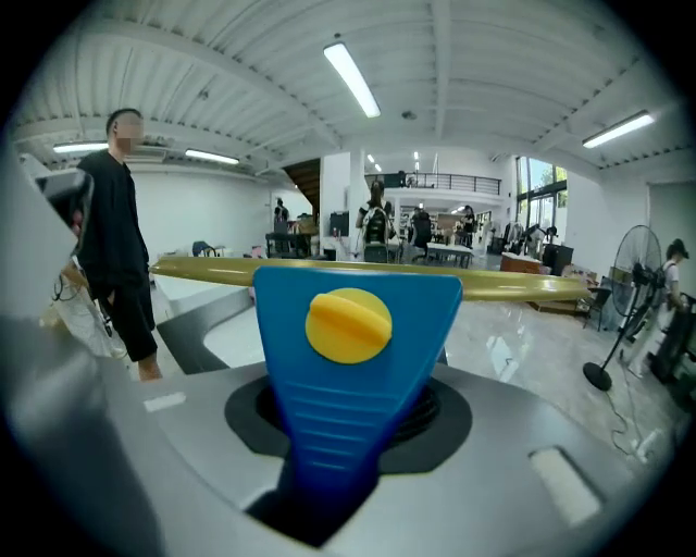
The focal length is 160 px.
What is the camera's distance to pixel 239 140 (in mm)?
2500

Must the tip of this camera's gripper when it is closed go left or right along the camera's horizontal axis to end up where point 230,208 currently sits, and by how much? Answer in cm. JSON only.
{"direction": "left", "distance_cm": 373.3}

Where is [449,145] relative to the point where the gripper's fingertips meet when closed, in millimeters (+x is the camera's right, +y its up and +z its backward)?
(1847, 2433, -2160)

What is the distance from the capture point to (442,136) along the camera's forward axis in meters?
2.241

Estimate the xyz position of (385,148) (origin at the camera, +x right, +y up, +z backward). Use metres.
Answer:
(0.710, 2.484, -2.726)

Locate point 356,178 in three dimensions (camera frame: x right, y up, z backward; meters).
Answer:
(0.138, 1.944, -3.053)

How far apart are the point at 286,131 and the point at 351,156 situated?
1.417 meters

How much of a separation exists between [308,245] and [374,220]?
249.1 centimetres

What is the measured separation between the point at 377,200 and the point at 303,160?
2.843 m

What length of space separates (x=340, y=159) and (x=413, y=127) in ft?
6.833

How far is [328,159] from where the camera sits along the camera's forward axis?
3.461 meters

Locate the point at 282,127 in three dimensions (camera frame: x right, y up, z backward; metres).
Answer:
(-1.269, 2.781, -2.357)

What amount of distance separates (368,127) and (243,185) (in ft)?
14.022

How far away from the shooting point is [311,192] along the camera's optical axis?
191.16 inches

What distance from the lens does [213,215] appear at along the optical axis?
3.910 metres

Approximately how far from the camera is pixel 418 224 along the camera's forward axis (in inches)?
138.40

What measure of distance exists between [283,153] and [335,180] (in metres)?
1.567

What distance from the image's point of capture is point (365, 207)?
2.098 meters

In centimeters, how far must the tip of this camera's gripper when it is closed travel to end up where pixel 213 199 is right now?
587.1

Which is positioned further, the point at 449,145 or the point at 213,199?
the point at 213,199

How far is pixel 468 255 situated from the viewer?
2266mm

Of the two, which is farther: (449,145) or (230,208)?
(230,208)

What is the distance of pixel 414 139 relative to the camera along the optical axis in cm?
246.5
